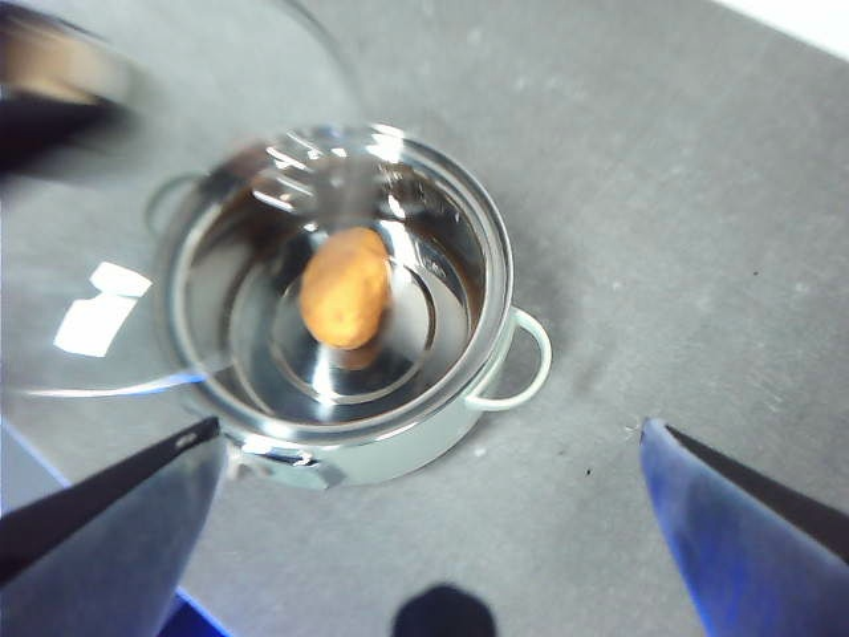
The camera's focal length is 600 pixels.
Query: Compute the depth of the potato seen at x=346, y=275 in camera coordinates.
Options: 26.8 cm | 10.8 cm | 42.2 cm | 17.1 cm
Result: 42.2 cm
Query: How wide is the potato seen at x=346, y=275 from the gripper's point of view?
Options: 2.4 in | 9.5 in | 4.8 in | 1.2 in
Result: 2.4 in
